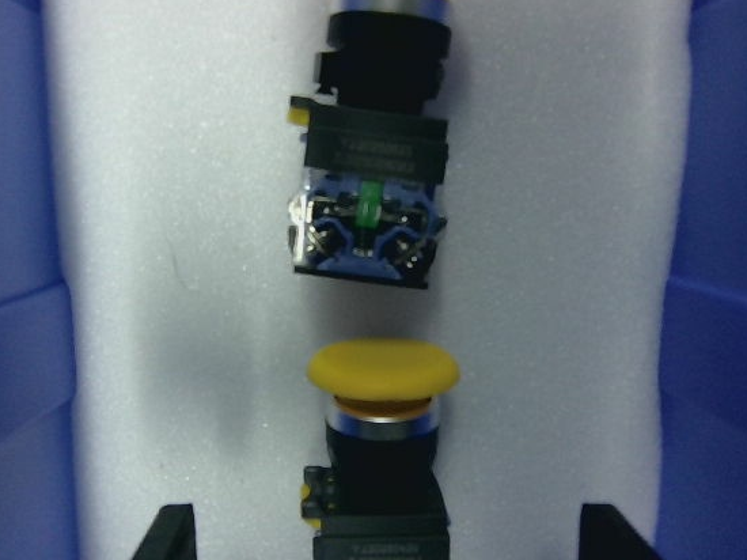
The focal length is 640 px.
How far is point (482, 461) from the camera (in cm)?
19.9
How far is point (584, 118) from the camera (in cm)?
17.8
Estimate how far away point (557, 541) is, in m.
0.204
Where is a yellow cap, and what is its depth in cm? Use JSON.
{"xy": [366, 369], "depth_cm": 16.7}
